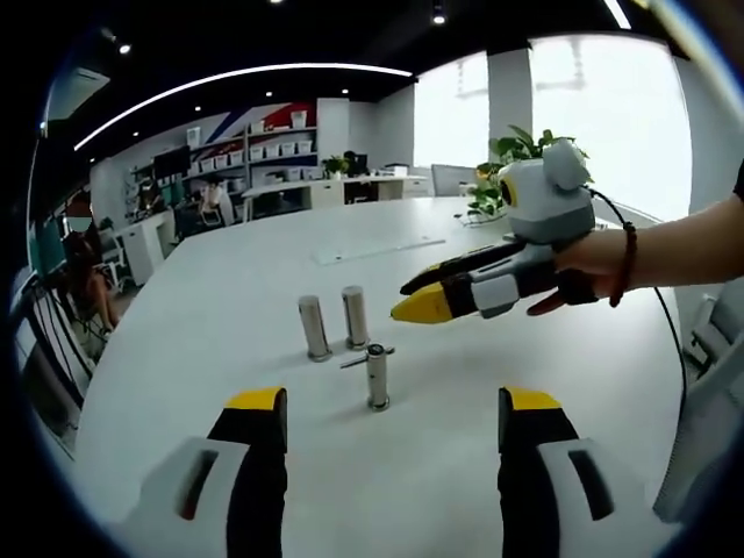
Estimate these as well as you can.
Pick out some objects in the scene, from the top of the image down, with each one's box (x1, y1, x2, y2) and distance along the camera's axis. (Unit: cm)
white storage bin: [291, 110, 307, 129], 409.9 cm
green potted plant: [467, 124, 575, 221], 69.1 cm
white storage bin: [298, 140, 313, 155], 440.9 cm
white storage bin: [280, 142, 295, 157], 421.8 cm
white storage bin: [229, 150, 244, 166], 377.0 cm
green potted plant: [322, 156, 349, 180], 307.2 cm
white storage bin: [200, 158, 215, 172], 355.3 cm
office chair: [431, 165, 477, 196], 158.8 cm
white storage bin: [287, 167, 302, 183], 450.4 cm
white desk: [243, 176, 428, 222], 267.9 cm
silver metal cylinder: [342, 286, 369, 350], 22.2 cm
silver metal cylinder: [299, 295, 332, 363], 22.7 cm
silver metal cylinder: [366, 344, 389, 412], 17.5 cm

